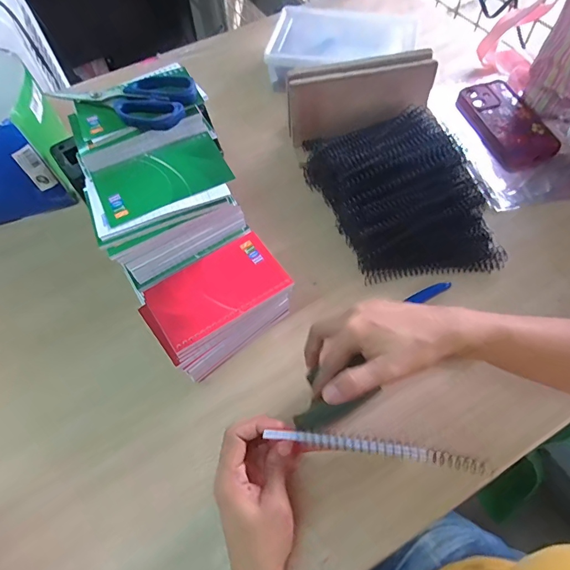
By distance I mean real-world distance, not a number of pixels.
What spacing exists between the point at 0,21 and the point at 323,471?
82.1cm

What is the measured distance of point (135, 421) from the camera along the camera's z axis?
0.417m

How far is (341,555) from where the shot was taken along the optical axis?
1.168ft

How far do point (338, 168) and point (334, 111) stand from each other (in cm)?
13.2

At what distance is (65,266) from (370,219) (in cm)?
40.3

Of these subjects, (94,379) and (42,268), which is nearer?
(94,379)

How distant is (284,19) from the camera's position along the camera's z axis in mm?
710

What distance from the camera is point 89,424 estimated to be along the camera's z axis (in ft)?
1.349

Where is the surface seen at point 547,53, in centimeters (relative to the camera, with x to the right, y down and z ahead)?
(36.9, -32.5, 57.7)

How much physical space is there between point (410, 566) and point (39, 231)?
642mm

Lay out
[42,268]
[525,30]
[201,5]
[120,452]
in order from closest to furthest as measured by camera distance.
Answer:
[120,452] → [42,268] → [525,30] → [201,5]

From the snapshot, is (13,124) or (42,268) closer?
(13,124)

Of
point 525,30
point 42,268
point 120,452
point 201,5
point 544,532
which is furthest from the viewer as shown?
point 201,5

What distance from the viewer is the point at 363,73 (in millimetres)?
535

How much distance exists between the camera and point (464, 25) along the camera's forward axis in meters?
0.833

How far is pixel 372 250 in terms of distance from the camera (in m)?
0.491

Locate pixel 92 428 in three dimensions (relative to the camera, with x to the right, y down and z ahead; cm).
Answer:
(-19.2, 14.3, 40.8)

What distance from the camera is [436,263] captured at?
493mm

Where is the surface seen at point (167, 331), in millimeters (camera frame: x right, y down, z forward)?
(-110, 44, 383)

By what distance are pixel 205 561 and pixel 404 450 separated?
0.212m

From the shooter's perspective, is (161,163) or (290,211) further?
(290,211)

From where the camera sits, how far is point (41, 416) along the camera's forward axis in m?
0.422

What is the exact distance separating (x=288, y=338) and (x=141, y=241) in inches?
7.49
